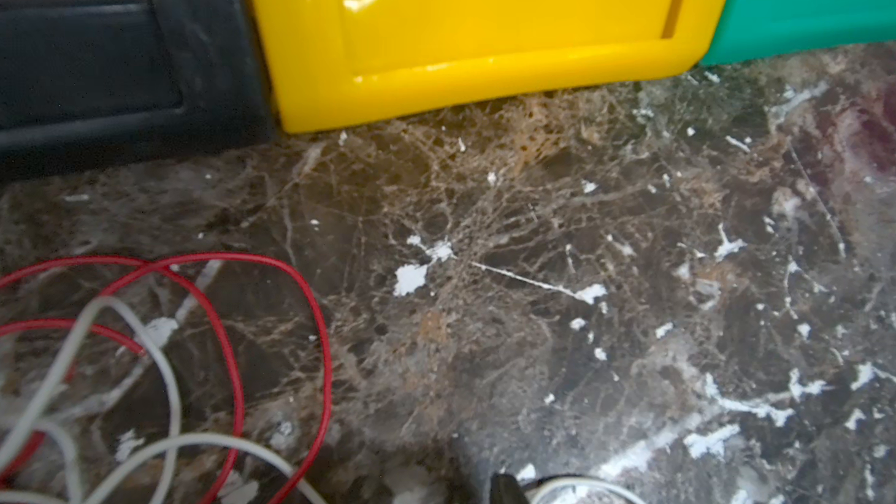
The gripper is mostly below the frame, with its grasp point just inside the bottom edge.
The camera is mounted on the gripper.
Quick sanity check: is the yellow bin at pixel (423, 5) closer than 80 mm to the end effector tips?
no

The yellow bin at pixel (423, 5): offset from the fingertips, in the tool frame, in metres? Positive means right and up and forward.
[-0.002, +0.095, +0.039]

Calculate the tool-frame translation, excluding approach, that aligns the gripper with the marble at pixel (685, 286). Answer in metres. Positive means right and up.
[+0.082, +0.022]

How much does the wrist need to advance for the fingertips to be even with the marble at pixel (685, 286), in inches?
2.2

